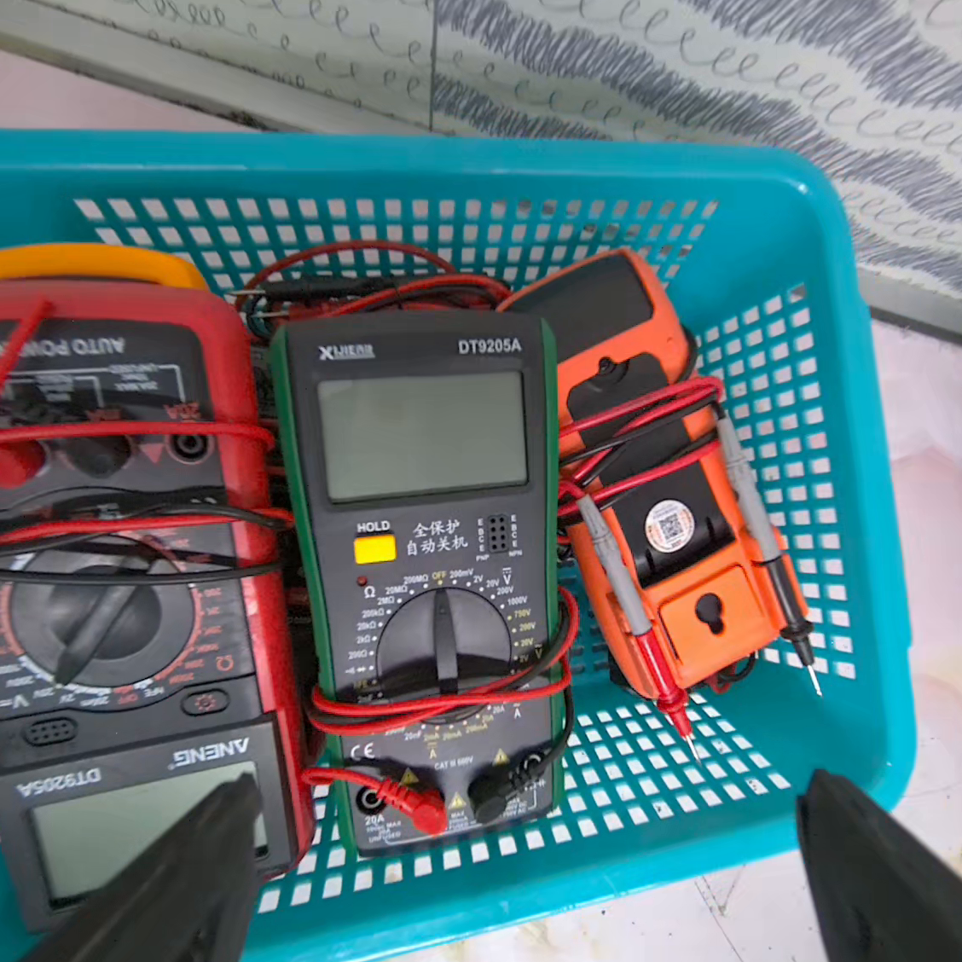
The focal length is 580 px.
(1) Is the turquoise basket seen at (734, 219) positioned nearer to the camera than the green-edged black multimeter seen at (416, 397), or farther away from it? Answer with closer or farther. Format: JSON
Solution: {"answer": "farther"}
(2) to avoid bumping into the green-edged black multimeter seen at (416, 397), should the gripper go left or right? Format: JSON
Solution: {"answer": "right"}
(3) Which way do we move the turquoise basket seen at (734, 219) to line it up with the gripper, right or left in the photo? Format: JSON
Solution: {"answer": "left"}
